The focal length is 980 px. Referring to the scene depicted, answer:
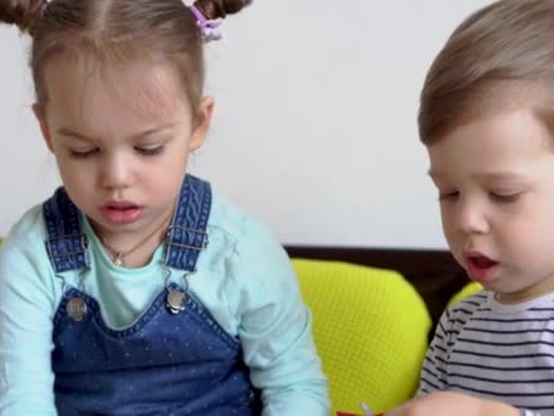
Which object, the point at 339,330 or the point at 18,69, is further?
the point at 18,69

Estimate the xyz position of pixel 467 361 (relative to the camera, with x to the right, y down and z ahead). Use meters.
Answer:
(0.20, 0.16, 1.04)

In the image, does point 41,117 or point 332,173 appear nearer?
point 41,117

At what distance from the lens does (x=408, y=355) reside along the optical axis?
4.54 ft

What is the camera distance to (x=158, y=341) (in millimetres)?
1151

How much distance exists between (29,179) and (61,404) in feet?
2.27

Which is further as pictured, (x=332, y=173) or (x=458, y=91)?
(x=332, y=173)

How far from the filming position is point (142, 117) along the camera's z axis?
3.38ft

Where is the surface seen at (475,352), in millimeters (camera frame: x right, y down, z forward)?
(208, 151, 1035)

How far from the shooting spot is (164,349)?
116 cm

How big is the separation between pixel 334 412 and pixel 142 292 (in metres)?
0.37

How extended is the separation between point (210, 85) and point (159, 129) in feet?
1.90

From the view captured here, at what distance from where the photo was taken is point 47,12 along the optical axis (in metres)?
1.08

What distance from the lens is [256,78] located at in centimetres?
163

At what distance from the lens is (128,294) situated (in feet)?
3.75

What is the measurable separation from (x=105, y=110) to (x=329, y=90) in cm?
64

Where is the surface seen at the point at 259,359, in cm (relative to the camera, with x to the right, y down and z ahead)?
(-2, 18, 120)

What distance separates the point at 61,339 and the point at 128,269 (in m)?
0.13

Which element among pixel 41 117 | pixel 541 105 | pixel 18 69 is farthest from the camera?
pixel 18 69

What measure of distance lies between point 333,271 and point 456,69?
0.60 metres

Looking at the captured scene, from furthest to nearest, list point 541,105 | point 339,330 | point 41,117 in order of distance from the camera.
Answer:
point 339,330 > point 41,117 > point 541,105

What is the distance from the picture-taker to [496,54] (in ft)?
3.04

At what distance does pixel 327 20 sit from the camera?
1575 mm
